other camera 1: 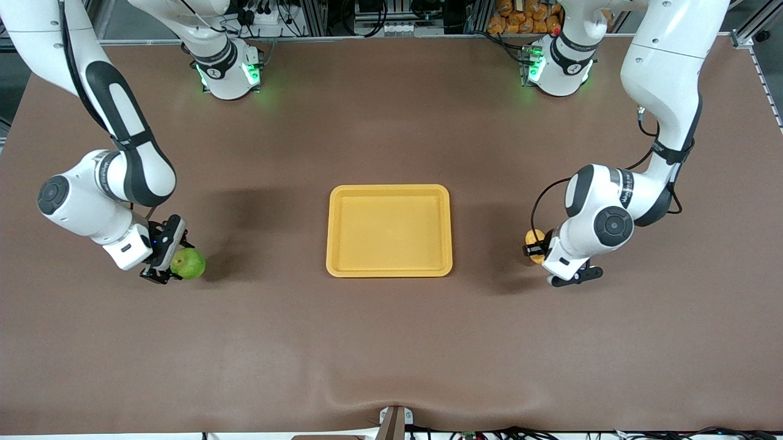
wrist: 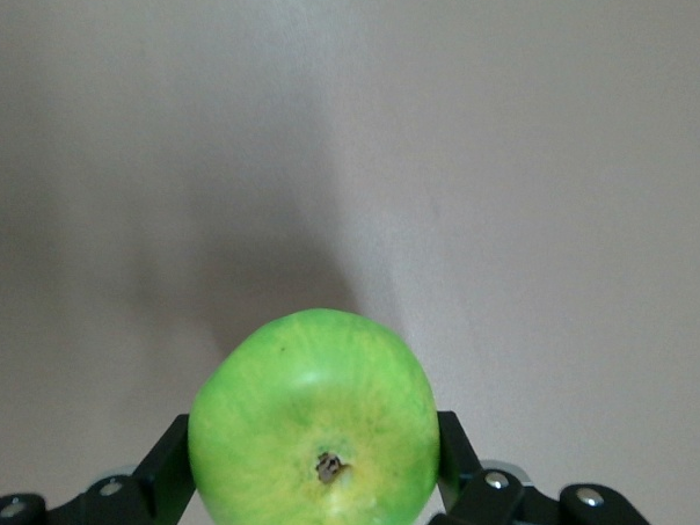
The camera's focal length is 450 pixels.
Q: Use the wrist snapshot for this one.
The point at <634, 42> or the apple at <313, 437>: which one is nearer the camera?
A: apple at <313, 437>
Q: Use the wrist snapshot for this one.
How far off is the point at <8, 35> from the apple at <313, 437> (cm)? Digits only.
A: 26
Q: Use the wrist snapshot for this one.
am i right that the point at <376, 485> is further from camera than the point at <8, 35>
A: No
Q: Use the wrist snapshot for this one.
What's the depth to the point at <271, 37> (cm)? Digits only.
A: 24
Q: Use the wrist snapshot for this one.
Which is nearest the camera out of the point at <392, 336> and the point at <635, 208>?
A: point at <392, 336>
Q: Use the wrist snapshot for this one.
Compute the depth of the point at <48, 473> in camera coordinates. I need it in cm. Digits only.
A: 22
